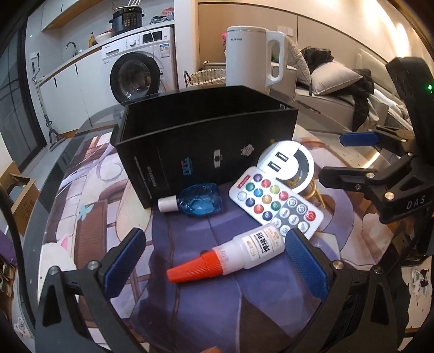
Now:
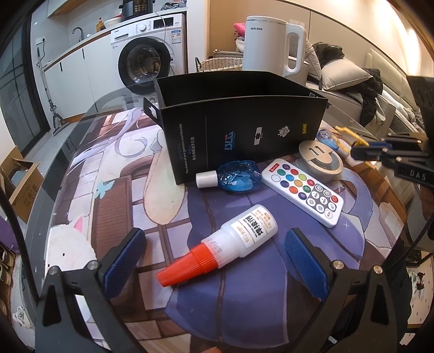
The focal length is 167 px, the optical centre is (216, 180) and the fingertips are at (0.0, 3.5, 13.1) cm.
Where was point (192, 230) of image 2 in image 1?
[153, 252]
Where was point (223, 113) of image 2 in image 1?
[175, 142]
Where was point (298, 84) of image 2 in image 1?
[272, 96]
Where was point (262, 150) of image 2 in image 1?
[226, 170]
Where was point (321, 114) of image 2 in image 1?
[292, 127]
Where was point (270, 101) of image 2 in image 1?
[225, 122]
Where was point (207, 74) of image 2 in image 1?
[176, 95]
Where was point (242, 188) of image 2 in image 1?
[202, 211]
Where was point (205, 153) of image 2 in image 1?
[164, 180]
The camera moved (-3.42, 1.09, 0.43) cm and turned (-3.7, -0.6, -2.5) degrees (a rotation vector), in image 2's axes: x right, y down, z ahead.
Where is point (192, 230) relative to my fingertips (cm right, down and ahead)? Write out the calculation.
Same point in image 1: (153, 252)
Lens distortion: too large to triangulate
Depth ≈ 12.2 cm
Right of the camera ≈ -1.8 cm
Down from the camera ≈ 3.8 cm
Offset = (right, down, depth) − fingertips = (-1.8, 3.8, 12.2) − (0.0, 3.5, 13.1) = (-1.8, 0.3, -0.9) cm
Between the fingers? yes
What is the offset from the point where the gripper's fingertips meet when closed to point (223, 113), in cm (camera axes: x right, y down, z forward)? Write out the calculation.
Same point in image 1: (175, 142)
Lens distortion: small
Without the rotation = (175, 142) rotated by (3.7, 0.6, 2.5) degrees = (178, 129)
Disparity in x = 178 − 223 = -45 px
Pixels from centre = 178 − 216 = -38 px
Depth = (focal length × move right − pixels from centre × move ahead) ÷ disparity = (167 × (-3.42) − (-38) × 0.43) ÷ (-45) = (-571.14 − (-16.34)) ÷ (-45) = -554.8 ÷ (-45) = 12.3 cm
Right of the camera ≈ 0.6 cm
Down from the camera ≈ -5.2 cm
Offset = (right, down, depth) − fingertips = (0.6, -5.2, 12.3) − (0.0, 3.5, 13.1) = (0.6, -8.7, -0.8) cm
Between the fingers? no
